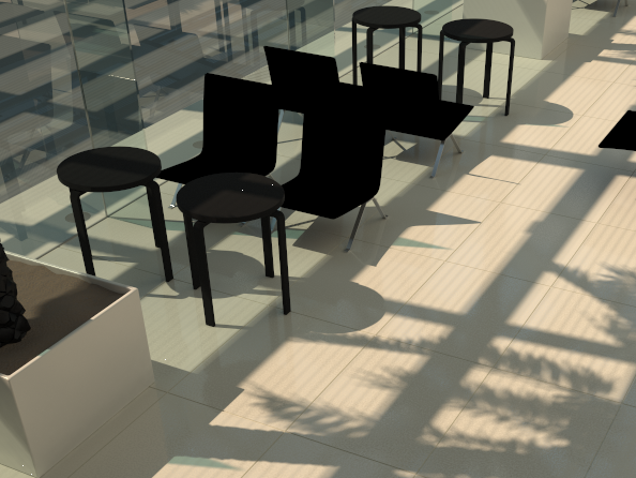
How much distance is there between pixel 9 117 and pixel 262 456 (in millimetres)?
3115

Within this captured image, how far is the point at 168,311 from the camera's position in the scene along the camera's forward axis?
21.1 feet

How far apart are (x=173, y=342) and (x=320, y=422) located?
50.8 inches

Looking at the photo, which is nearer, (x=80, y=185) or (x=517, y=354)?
(x=517, y=354)

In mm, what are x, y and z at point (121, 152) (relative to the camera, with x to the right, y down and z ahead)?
(-1345, -564, 6846)

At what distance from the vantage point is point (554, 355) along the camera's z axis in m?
5.82

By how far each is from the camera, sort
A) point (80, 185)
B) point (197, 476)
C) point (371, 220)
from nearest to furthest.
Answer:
point (197, 476), point (80, 185), point (371, 220)

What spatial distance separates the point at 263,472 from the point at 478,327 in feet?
6.37

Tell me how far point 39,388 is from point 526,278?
11.5 ft

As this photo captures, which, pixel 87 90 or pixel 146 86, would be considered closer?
pixel 87 90

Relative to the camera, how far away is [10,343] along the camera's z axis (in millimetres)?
4995

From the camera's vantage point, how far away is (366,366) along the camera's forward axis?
228 inches

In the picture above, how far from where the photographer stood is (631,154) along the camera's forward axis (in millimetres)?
8664

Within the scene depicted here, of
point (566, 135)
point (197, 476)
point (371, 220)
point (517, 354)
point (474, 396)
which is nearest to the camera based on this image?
point (197, 476)

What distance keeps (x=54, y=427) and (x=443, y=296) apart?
2.81m

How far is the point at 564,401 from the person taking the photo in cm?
538

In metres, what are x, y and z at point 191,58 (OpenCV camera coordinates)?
(-1.04, -1.45, 8.36)

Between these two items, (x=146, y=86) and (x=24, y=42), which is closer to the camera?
(x=24, y=42)

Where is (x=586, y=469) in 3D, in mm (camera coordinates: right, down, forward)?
(1444, 1220, 4823)

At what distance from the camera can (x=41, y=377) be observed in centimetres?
484

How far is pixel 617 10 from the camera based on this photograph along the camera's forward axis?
1271 cm

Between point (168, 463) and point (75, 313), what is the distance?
0.96 m

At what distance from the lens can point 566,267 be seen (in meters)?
6.83
